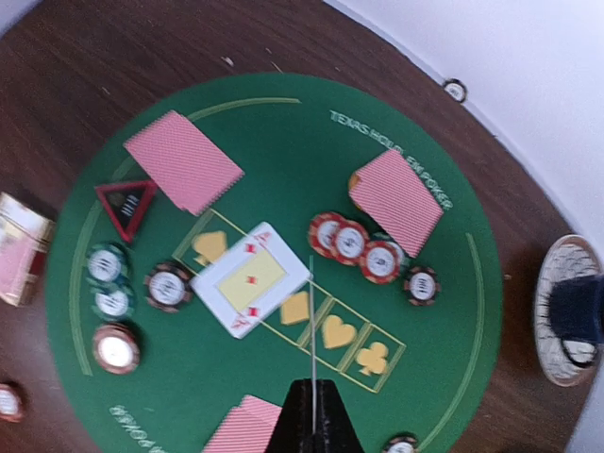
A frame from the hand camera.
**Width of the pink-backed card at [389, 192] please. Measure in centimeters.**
approximately 9.6 centimeters

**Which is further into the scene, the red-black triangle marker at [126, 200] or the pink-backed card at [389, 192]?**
the pink-backed card

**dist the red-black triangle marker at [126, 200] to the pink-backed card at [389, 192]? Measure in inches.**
approximately 9.8 inches

